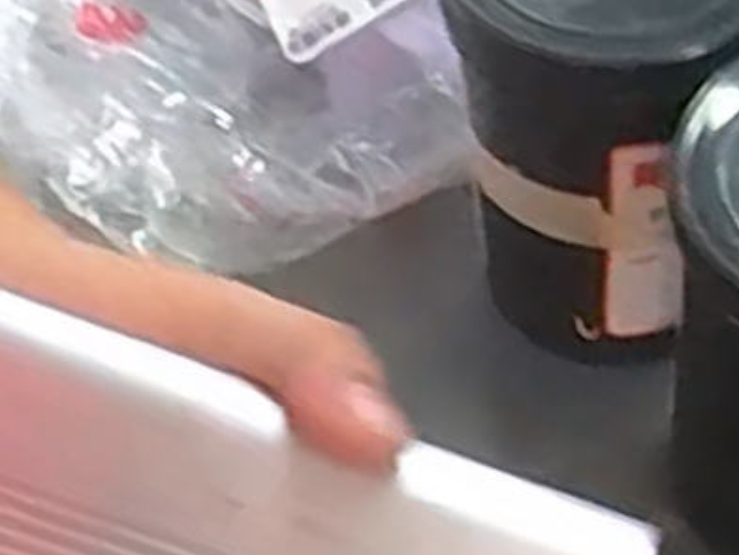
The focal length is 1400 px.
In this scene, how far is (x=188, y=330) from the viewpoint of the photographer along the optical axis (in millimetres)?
302

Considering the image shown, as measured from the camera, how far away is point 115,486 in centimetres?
28.8

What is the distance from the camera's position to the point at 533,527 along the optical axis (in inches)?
11.00

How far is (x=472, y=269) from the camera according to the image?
1.775 ft

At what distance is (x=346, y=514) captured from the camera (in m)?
0.282

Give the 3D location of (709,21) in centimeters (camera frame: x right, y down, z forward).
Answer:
(10.0, -7.5, 40.9)

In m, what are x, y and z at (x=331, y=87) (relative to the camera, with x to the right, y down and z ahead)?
(-0.013, -0.078, 0.601)

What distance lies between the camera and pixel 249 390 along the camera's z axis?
0.293 metres

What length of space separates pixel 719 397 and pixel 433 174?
0.187 metres

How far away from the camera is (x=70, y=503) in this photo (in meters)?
0.289

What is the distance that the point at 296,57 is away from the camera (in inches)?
23.04

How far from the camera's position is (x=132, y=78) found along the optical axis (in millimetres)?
593

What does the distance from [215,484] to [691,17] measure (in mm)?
214

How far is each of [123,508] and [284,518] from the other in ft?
0.104

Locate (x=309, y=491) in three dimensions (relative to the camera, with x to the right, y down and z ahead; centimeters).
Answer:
(-1.2, 4.3, 28.4)
